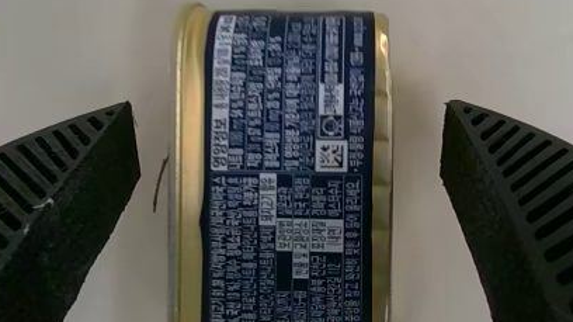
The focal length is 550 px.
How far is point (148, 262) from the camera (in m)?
0.192
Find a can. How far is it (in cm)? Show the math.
Pixel: (295, 211)
Endpoints: (174, 203), (391, 203)
Size in the image = 391 - 174 = 217 px
Actual size ~ 5.3 cm
Distance from the camera = focal length * actual size / size in the image = 550 * 5.3 / 217 = 13.4 cm
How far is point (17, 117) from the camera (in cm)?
19.9
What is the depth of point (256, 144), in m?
0.135
